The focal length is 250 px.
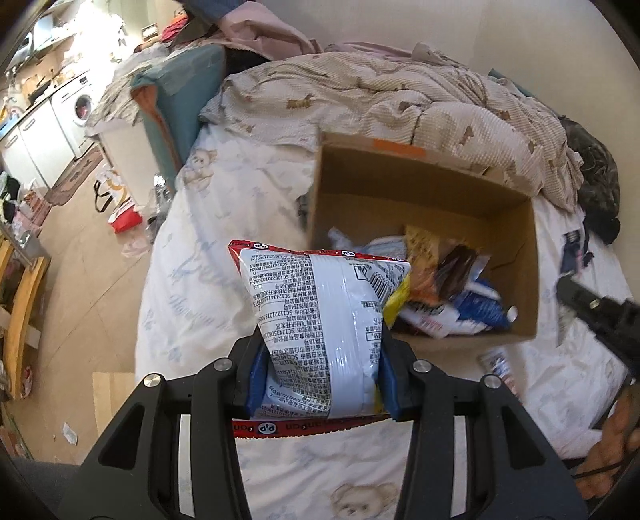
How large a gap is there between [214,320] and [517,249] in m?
0.405

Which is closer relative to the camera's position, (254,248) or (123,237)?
(254,248)

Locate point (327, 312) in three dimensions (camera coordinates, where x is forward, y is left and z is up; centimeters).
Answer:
(8.8, -0.2, -2.0)

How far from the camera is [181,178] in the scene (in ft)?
1.358

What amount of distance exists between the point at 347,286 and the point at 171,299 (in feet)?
0.945

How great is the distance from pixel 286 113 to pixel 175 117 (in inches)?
10.72

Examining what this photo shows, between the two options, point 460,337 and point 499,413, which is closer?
point 499,413

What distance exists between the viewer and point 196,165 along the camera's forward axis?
44.2 centimetres

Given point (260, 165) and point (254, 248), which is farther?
point (260, 165)

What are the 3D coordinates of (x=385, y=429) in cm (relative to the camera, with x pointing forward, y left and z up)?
(21.7, -7.1, -19.1)

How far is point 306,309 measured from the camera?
88 millimetres

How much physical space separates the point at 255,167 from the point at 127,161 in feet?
1.953

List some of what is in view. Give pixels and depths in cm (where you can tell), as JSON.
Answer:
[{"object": "open cardboard box", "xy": [525, 255], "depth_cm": 24.0}, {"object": "cluttered floor", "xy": [80, 255]}]

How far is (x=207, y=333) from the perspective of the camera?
0.261m

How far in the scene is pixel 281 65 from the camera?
0.542 m

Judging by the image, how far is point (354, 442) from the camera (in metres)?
0.207

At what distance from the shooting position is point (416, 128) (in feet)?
1.469

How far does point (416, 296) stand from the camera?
0.261m
